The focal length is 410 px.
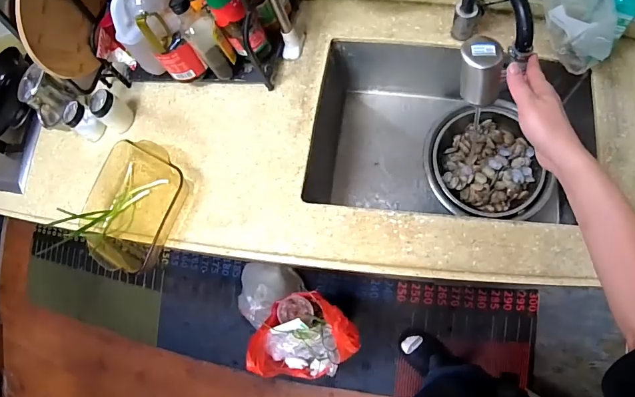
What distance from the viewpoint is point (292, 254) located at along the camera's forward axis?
0.72 metres

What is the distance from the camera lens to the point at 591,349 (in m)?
0.77

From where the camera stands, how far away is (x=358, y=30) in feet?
2.65

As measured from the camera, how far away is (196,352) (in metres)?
1.49

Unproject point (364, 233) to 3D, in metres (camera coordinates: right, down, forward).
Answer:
(0.081, 0.060, 0.705)

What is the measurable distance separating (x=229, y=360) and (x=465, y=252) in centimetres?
113.0

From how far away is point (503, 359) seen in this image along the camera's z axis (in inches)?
51.98

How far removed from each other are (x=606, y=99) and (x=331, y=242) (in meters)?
0.63

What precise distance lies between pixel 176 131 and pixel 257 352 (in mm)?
610

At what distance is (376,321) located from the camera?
1.45m

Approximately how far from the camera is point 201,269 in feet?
5.16

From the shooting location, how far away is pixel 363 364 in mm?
1384

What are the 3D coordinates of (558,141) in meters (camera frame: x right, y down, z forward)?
(0.254, -0.064, 0.382)

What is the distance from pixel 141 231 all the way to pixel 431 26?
72.9cm

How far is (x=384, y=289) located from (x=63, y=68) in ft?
4.02

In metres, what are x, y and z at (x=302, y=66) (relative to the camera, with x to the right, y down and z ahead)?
(-0.039, -0.266, 0.812)

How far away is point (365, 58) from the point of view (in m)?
0.89

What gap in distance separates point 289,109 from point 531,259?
53.3cm
